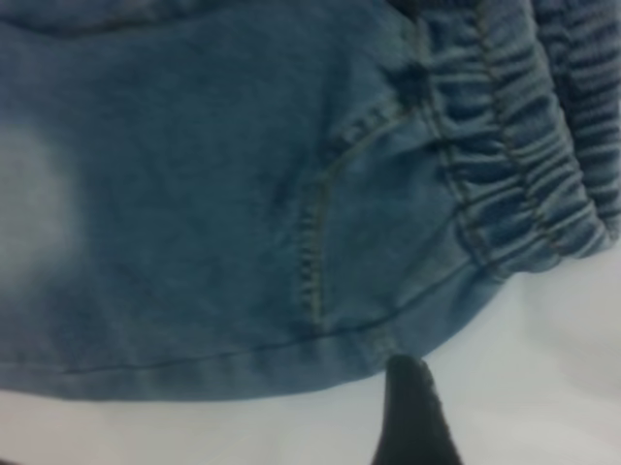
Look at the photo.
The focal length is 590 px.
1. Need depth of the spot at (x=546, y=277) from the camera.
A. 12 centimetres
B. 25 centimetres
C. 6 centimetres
B
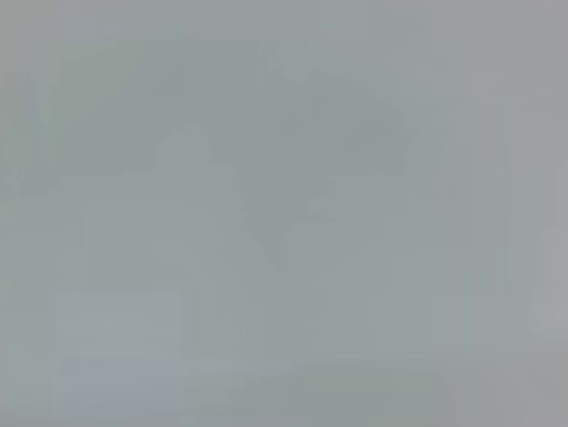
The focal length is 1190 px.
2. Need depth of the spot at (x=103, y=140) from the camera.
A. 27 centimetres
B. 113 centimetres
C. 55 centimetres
C
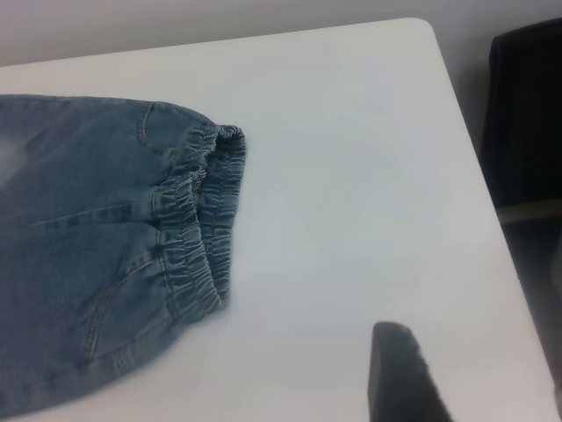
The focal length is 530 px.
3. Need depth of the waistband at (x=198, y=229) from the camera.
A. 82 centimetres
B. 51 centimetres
B
